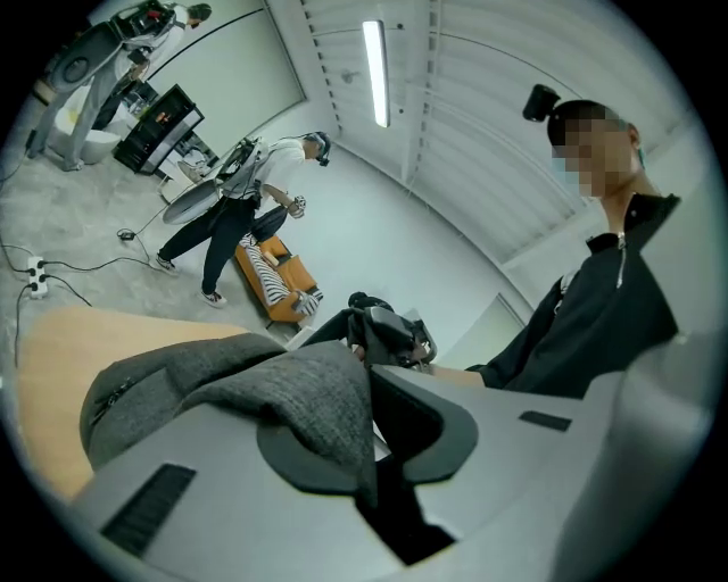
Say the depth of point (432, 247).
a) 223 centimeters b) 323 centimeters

a) 223 centimeters

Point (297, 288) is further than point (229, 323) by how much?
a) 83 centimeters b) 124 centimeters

a) 83 centimeters

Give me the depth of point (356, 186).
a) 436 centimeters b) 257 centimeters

b) 257 centimeters

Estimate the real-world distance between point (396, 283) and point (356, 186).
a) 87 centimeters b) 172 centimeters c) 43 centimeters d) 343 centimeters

b) 172 centimeters

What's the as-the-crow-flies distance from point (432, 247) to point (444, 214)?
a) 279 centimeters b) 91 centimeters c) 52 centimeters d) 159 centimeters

c) 52 centimeters

